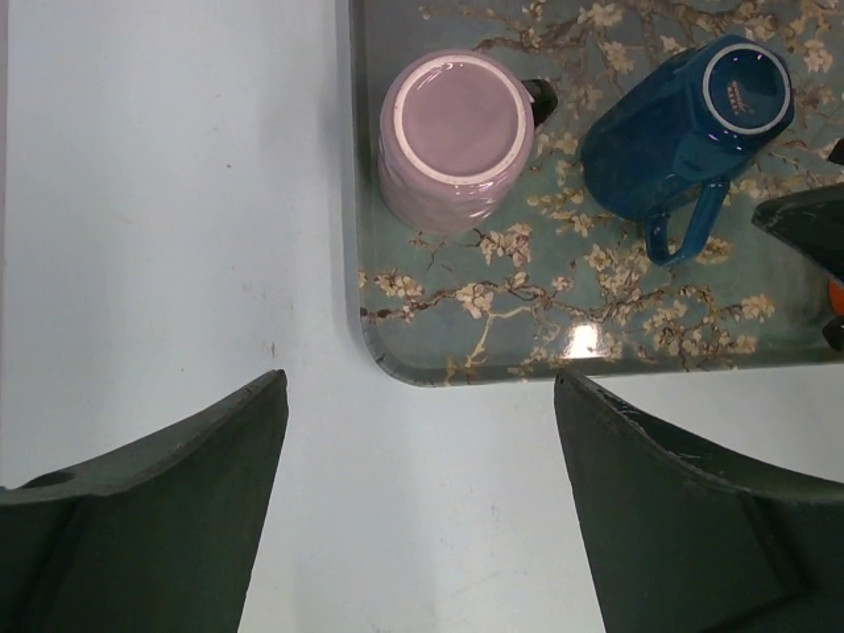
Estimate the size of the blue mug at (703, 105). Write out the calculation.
Actual span ≈ 12.1 cm
Opposite edges: (626, 218), (748, 41)
Span in the image = sqrt((748 - 626)^2 + (218 - 41)^2) = 215 px
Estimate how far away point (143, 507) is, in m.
0.074
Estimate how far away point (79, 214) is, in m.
0.335
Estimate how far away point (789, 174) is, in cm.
38.2
